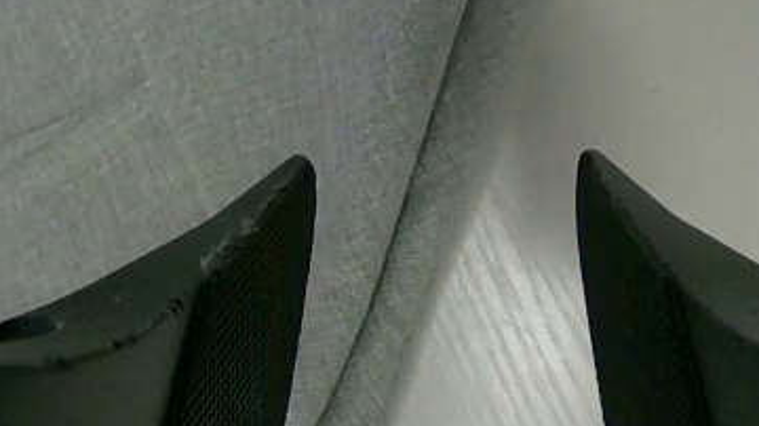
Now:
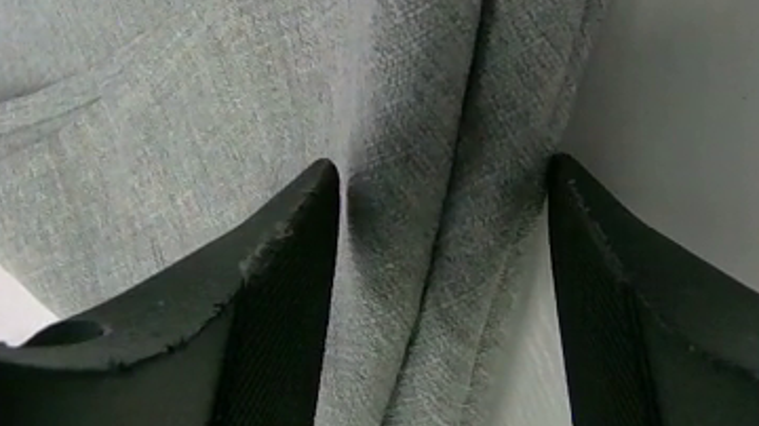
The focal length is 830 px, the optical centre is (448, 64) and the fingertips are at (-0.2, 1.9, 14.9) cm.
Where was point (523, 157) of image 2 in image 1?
[459, 199]
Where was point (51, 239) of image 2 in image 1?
out of view
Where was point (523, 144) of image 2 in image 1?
[457, 188]
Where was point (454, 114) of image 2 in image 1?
[412, 165]
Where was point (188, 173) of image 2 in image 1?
[102, 243]
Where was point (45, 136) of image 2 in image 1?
out of view
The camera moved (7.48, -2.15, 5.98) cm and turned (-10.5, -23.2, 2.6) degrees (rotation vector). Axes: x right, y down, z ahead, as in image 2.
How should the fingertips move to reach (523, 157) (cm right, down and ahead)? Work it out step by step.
In image 1: (459, 199)
Lens distortion: small
With the camera's turn undone = (459, 199) rotated by (10.5, 23.2, -2.6) degrees = (818, 40)
Parallax in x = 818 - 523 = 295 px
Pixels from centre = 818 - 448 = 370 px
Depth = (focal length * move right - pixels from centre * move ahead) / parallax = (830 * 7.48 - 370 * 5.98) / 295 = (6208.4 - 2212.6) / 295 = 3995.8 / 295 = 13.5 cm
Right of the camera = (x - centre x) * depth / focal length = (523 - 448) * 13.5 / 830 = 1.2 cm
Down from the camera = (y - centre y) * depth / focal length = (157 - 64) * 13.5 / 830 = 1.5 cm
From the fingertips = (right, down, depth) - fingertips = (1.2, 1.5, 13.5) - (-0.2, 1.9, 14.9) = (1.4, -0.4, -1.4) cm
Is that point where the fingertips would close? maybe
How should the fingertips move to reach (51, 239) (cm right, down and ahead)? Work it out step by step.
In image 1: out of view, so can't triangulate
Depth by eye ≈ 25.7 cm
Right of the camera = (x - centre x) * depth / focal length = (51 - 448) * 25.7 / 830 = -12.3 cm
Down from the camera = (y - centre y) * depth / focal length = (239 - 64) * 25.7 / 830 = 5.4 cm
From the fingertips = (right, down, depth) - fingertips = (-12.3, 5.4, 25.7) - (-0.2, 1.9, 14.9) = (-12.1, 3.5, 10.8) cm
Is that point where the fingertips would close? no
